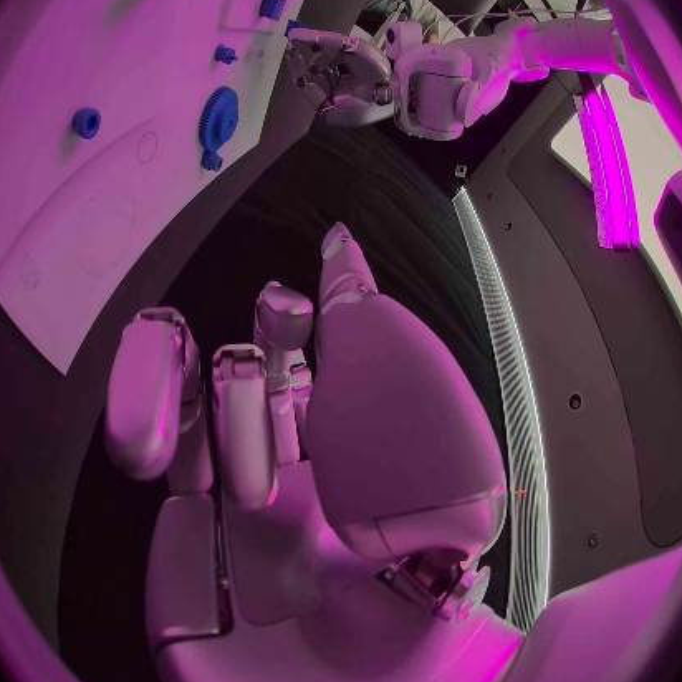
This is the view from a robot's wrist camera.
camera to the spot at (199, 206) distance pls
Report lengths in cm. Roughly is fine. About 27 cm from the camera.
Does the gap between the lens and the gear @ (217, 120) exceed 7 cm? yes
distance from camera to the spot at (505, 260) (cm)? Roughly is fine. The depth is 159 cm.
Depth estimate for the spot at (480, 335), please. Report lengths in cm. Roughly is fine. It's about 143 cm away.
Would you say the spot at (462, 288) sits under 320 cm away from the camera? yes
